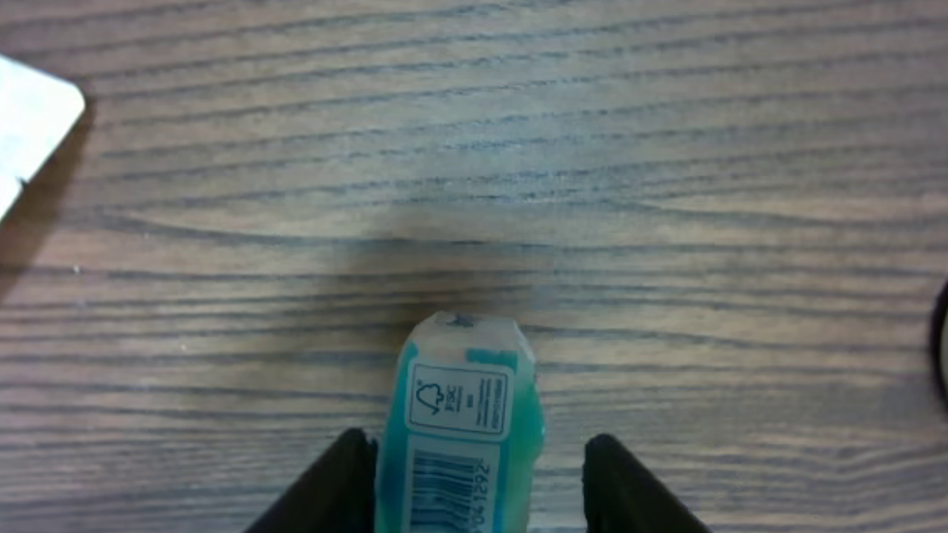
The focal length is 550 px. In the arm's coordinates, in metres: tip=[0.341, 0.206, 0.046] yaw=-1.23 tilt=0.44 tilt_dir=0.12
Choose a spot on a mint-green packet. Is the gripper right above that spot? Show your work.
Mint-green packet: pixel (463, 431)
Spot straight below the gripper: (494, 460)
Gap right in the picture ≈ -0.006 m
Gap up in the picture ≈ 0.008 m
Picture right, in the arm's axes = (cos(yaw), sin(yaw)) = (cos(-1.23), sin(-1.23)) = (0.334, -0.942)
Picture up, in the arm's axes = (-sin(yaw), cos(yaw)) = (0.942, 0.334)
Move = gap right * picture right + gap up * picture up = -0.006 * (0.334, -0.942) + 0.008 * (0.942, 0.334) = (0.006, 0.008) m
Goal = tip + move = (0.341, 0.206) + (0.006, 0.008) = (0.347, 0.214) m
Length of the move = sqrt(0.006^2 + 0.008^2) = 0.010 m
Lined up (within 0.02 m)? 0.010 < 0.02, so yes
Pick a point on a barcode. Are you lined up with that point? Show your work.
Barcode: pixel (445, 481)
Spot straight below the gripper: (494, 460)
Gap right in the picture ≈ -0.009 m
Gap up in the picture ≈ 0.000 m
Picture right, in the arm's axes = (cos(yaw), sin(yaw)) = (cos(-1.23), sin(-1.23)) = (0.334, -0.942)
Picture up, in the arm's axes = (-sin(yaw), cos(yaw)) = (0.942, 0.334)
Move = gap right * picture right + gap up * picture up = -0.009 * (0.334, -0.942) + 0.000 * (0.942, 0.334) = (-0.003, 0.008) m
Goal = tip + move = (0.341, 0.206) + (-0.003, 0.008) = (0.338, 0.214) m
Length of the move = sqrt((-0.003)^2 + 0.008^2) = 0.009 m
Lined up (within 0.02 m)? 0.009 < 0.02, so yes
